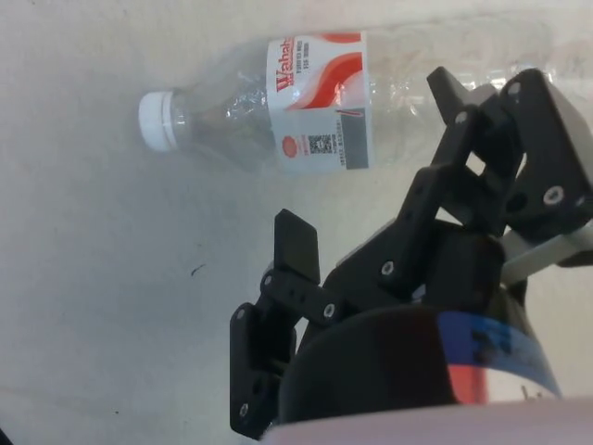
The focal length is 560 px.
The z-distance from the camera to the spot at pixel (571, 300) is 17.6 inches.
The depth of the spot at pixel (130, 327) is 18.0 inches.
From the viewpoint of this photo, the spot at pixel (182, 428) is 22.1 inches away.
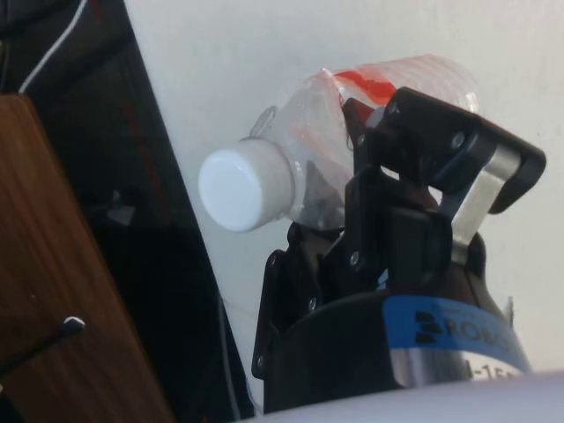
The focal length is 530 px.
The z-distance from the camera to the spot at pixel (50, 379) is 42.9 inches.
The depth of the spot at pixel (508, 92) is 19.3 inches.
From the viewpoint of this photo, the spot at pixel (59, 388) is 43.5 inches away.
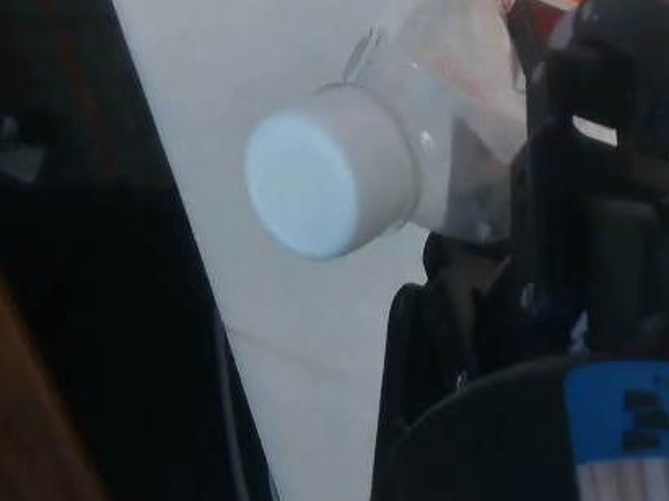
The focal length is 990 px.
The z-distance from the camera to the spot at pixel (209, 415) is 58.1 inches.
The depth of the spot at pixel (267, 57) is 22.9 inches.
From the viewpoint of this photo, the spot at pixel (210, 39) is 22.9 inches away.
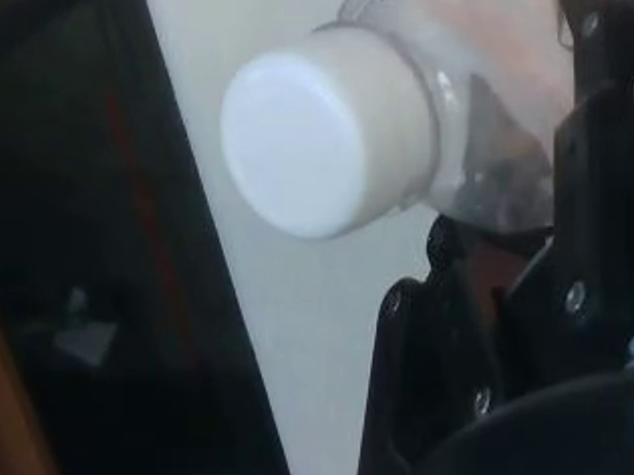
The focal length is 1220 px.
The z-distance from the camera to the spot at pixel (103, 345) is 74.3 inches.
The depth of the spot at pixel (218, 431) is 74.6 inches.
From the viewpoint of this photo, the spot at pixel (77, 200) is 69.6 inches away.
